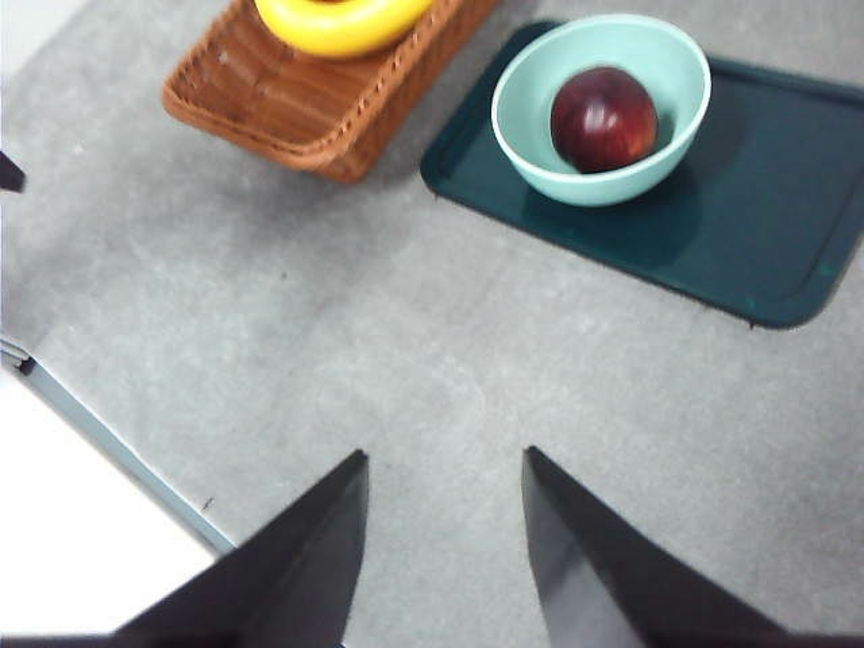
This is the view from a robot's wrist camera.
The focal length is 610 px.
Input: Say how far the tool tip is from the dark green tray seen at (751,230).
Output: 11.5 inches
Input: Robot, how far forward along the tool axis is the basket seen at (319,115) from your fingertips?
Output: 16.0 inches
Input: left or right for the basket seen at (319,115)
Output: left
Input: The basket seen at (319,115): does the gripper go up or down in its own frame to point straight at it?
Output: up
